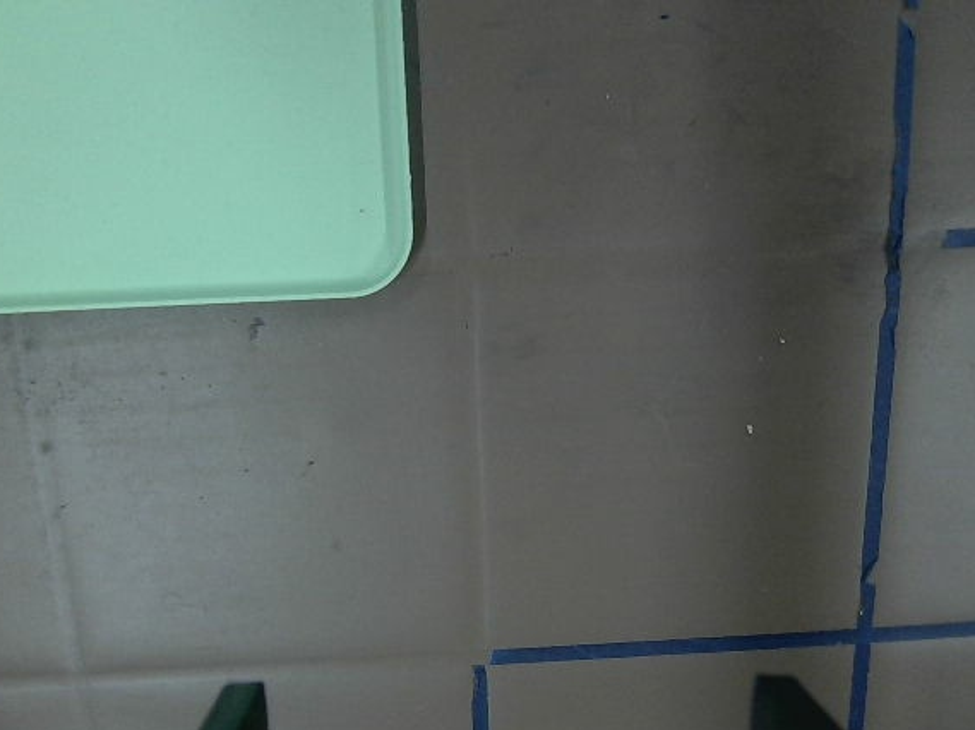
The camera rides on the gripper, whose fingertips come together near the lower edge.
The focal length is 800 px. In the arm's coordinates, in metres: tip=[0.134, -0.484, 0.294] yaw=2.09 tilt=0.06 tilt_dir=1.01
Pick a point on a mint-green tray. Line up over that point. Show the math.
Mint-green tray: at (101, 153)
Spot straight below the gripper: (456, 435)
Error right in the picture ≈ -0.180 m
Error up in the picture ≈ 0.156 m
Picture right, in the arm's axes = (cos(yaw), sin(yaw)) = (cos(2.09), sin(2.09)) = (-0.496, 0.868)
Picture up, in the arm's axes = (-sin(yaw), cos(yaw)) = (-0.868, -0.496)
Move = error right · picture right + error up · picture up = -0.180 · (-0.496, 0.868) + 0.156 · (-0.868, -0.496) = (-0.046, -0.234) m
Goal = tip + move = (0.134, -0.484) + (-0.046, -0.234) = (0.088, -0.718) m
Distance to move = √((-0.046)² + (-0.234)²) = 0.238 m
Lined up already (within 0.02 m)? 0.238 ≥ 0.02, so no
